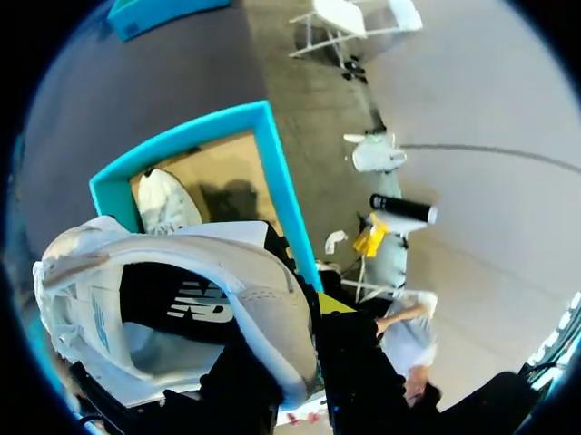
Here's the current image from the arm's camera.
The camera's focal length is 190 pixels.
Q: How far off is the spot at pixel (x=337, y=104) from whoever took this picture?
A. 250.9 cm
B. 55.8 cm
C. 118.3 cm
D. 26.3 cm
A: C
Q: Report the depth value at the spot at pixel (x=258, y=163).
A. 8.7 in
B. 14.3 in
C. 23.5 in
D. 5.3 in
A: B
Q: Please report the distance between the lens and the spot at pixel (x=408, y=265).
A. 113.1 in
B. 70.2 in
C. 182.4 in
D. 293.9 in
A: B
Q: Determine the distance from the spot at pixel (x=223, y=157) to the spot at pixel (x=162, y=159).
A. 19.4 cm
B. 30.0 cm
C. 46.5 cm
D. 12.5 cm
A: D
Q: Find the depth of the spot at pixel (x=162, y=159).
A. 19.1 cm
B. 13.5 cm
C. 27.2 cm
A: C
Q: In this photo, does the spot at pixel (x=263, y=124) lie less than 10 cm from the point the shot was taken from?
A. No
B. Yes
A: A
